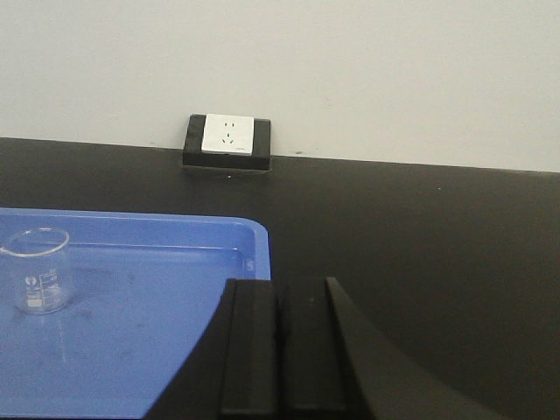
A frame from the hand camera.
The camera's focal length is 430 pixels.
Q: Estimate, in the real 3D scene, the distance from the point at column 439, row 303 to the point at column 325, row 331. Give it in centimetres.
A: 37.3 centimetres.
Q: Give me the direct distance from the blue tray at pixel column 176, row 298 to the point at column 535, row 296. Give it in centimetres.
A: 36.1 centimetres.
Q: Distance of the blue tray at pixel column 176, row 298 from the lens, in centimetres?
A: 40.7 centimetres.
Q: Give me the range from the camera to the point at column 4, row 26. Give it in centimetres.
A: 73.5 centimetres.
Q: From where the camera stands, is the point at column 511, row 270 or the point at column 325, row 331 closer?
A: The point at column 325, row 331.
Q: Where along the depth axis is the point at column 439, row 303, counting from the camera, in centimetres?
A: 42.9 centimetres.
